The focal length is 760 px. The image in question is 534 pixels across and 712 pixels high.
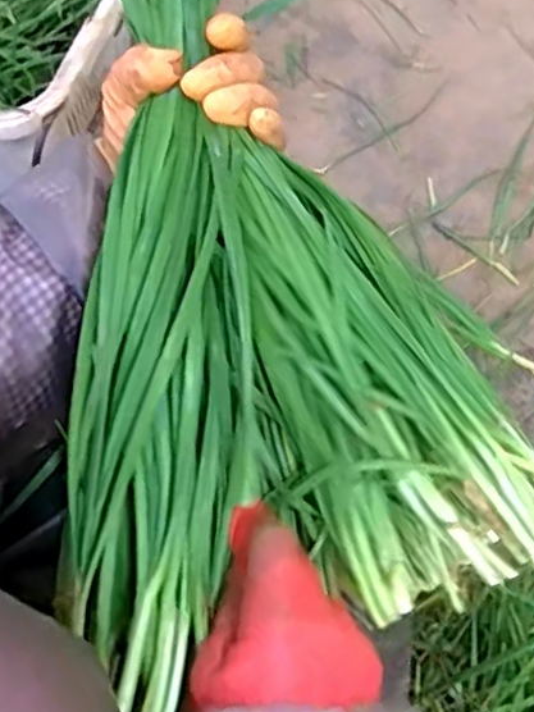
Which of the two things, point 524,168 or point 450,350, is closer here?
point 450,350

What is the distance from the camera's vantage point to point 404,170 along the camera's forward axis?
1186 mm

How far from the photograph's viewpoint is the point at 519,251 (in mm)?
1112

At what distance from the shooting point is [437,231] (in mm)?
1130

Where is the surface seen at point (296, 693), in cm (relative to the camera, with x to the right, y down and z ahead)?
(1.3, 14.2, 33.5)

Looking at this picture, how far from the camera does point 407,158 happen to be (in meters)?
1.20

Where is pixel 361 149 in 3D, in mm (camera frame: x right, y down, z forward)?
(154, -338, 1211)

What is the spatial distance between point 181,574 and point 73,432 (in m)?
0.09

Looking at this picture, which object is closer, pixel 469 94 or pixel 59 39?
pixel 59 39

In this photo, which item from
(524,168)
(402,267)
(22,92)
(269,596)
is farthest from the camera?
(524,168)

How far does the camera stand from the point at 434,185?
1171 mm

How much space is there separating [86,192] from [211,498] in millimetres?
179

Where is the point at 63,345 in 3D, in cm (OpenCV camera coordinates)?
(-11.4, -0.7, 43.2)

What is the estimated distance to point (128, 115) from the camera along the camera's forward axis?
1.403 feet

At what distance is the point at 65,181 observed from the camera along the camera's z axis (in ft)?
1.40

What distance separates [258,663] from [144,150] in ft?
0.85

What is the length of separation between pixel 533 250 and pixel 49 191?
0.86 m

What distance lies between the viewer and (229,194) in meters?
0.39

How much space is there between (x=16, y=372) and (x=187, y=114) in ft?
0.54

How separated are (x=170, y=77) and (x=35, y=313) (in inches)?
5.77

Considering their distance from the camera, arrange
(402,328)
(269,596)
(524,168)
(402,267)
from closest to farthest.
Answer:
(269,596) → (402,328) → (402,267) → (524,168)

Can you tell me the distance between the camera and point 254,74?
1.356 feet

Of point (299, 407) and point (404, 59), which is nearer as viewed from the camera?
point (299, 407)
